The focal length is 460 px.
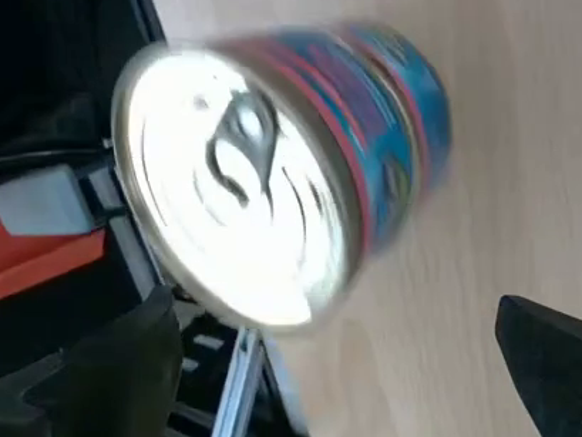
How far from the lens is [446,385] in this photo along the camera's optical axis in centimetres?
22.2

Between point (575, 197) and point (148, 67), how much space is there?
14.2 centimetres

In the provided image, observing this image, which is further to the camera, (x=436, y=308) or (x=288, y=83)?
(x=436, y=308)

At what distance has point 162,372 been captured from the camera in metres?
0.091

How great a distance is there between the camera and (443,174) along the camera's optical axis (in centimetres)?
18.0

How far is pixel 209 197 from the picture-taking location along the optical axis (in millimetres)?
134

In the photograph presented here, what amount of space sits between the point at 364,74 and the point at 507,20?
0.173ft

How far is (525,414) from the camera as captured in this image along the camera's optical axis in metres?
0.201

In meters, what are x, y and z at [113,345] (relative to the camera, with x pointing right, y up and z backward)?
(-0.030, -0.021, -0.077)

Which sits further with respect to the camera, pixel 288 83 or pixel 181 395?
pixel 181 395

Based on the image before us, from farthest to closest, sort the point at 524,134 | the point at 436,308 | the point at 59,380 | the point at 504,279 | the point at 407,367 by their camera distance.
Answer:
the point at 407,367 > the point at 436,308 > the point at 504,279 > the point at 524,134 > the point at 59,380

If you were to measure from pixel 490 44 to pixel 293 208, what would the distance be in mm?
92

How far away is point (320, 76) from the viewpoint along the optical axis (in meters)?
0.123

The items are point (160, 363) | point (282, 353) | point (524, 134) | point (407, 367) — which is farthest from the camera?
point (282, 353)

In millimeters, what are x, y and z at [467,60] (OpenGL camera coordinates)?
(61, 54, -159)

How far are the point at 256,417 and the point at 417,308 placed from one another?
8.86 inches

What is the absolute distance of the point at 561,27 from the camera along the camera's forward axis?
0.139m

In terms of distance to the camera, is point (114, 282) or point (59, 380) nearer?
point (59, 380)

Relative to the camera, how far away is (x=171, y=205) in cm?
14.3

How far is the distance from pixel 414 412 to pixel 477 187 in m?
0.134

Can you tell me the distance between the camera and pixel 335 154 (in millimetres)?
114

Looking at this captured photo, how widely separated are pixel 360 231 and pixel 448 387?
144mm

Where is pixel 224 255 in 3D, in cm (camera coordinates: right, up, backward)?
(-2.0, -1.1, -13.9)
